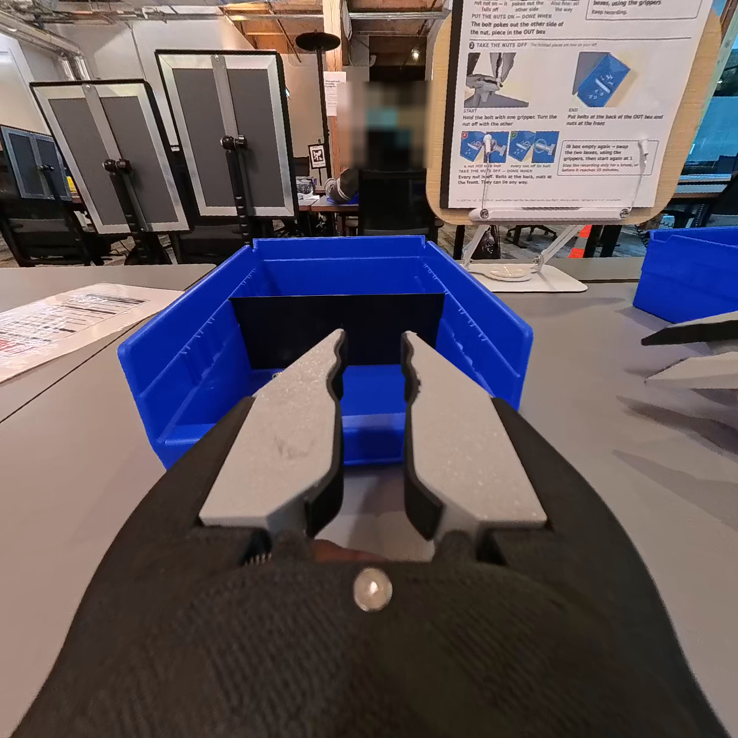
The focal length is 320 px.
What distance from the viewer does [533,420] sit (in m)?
0.262

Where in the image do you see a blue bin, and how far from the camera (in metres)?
[164, 365], 0.193 metres

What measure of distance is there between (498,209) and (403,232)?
1.650 meters

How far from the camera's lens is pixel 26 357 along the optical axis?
14.40 inches

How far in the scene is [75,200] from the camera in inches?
80.17

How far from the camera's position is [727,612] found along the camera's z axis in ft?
0.489

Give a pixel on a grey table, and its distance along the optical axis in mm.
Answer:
(94, 457), 240 mm

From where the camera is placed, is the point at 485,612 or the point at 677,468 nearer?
the point at 485,612

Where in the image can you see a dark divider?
(336, 323)

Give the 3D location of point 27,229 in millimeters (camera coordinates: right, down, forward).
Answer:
(-2185, -905, 2120)

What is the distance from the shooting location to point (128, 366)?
0.166 meters

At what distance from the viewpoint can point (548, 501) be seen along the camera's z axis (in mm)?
66

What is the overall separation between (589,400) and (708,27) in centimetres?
47.9

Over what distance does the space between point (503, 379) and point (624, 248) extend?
16.833 ft

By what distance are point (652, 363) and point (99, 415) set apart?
0.527 m

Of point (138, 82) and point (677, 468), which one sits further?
point (138, 82)

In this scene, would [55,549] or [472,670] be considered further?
[55,549]

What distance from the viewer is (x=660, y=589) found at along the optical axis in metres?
0.158

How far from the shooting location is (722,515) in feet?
0.619

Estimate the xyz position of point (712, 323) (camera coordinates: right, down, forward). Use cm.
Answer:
(25.7, -3.5, 23.5)

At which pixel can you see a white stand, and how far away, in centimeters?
(537, 278), 56.9 centimeters
